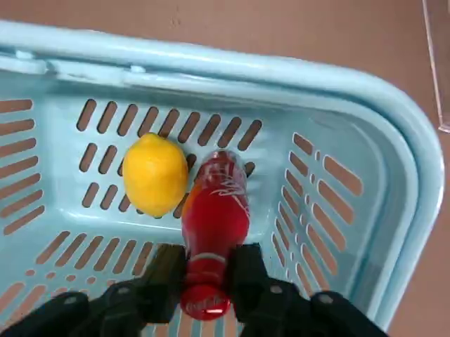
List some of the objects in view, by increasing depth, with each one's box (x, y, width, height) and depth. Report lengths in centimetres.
1. light blue plastic basket: [0, 22, 444, 307], 16.8 cm
2. yellow lemon: [122, 133, 66, 84], 24.7 cm

